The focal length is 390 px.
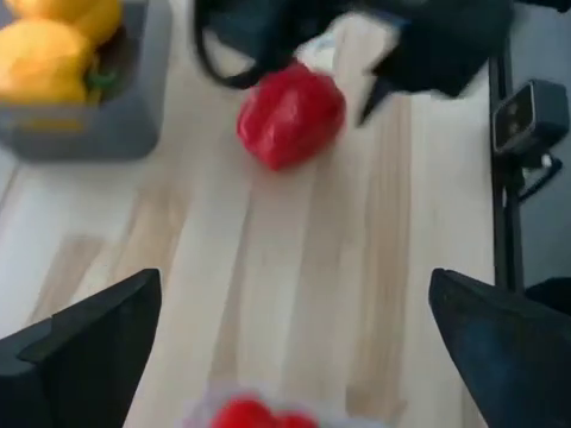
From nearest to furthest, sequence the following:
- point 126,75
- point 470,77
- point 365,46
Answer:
point 470,77, point 126,75, point 365,46

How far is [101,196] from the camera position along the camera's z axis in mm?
292

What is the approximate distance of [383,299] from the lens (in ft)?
0.91

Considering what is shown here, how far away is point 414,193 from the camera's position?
0.31m

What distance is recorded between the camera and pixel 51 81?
250 millimetres

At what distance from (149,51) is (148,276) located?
220 mm

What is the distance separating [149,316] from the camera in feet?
0.31

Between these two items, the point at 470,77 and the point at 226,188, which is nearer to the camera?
the point at 470,77

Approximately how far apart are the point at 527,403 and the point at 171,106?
0.32 m

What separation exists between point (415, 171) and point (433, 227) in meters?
0.05

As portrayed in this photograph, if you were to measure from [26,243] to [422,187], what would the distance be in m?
0.31

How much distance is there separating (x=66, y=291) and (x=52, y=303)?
0.038ft

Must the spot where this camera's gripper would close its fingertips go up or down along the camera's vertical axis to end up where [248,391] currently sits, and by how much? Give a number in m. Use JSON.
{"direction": "down", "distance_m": 0.096}

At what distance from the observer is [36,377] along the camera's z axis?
2.14 inches

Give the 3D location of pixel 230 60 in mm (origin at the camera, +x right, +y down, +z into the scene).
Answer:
(-51, -140, 349)

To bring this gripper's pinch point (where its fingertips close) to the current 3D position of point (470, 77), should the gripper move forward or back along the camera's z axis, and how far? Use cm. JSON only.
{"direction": "forward", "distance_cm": 7.6}

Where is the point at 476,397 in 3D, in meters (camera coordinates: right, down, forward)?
(0.044, 0.042, 0.090)

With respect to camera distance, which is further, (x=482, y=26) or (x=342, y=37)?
(x=342, y=37)

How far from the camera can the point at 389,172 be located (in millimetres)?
316

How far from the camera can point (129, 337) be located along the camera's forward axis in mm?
84

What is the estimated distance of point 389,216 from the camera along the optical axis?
302 millimetres

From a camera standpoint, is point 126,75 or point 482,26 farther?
point 126,75

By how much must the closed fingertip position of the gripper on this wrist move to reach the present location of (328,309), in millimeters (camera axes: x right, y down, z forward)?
(27, 47, 163)

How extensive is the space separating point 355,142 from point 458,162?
0.09 metres

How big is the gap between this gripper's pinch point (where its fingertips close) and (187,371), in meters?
0.18

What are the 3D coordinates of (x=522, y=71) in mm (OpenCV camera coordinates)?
(214, -129, 361)

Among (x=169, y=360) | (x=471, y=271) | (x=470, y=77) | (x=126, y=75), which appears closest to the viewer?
(x=470, y=77)
